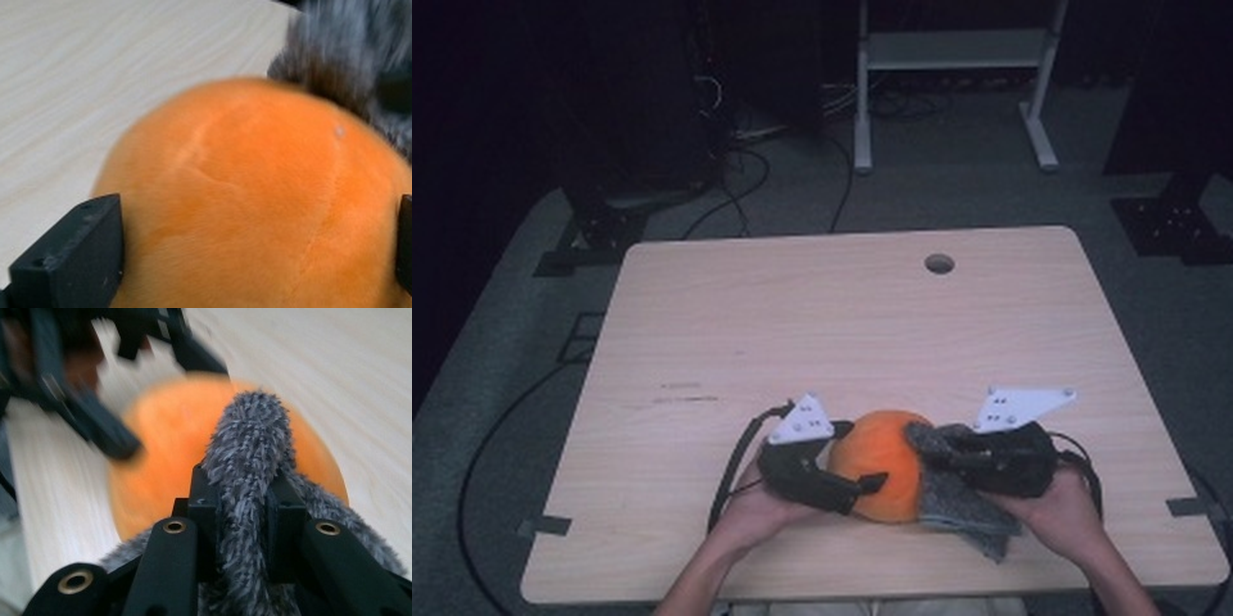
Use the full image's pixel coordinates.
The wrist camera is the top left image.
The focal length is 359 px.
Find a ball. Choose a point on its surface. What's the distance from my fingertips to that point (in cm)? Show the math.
Where the fingertips would meet: pixel (257, 214), depth: about 11.4 cm
Ball: pixel (257, 208), depth: about 8.7 cm
Ahead = object depth - fingertip depth = 8.7 - 11.4 = -2.7 cm
Right of the fingertips: about -0.2 cm
Down from the fingertips: about -0.3 cm
Distance = sqrt(ahead^2 + right^2 + down^2) = sqrt((-2.7)^2 + (-0.2)^2 + (-0.3)^2) = 2.7 cm
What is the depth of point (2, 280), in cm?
16.1
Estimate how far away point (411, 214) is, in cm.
8.9
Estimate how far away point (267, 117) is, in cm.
9.8
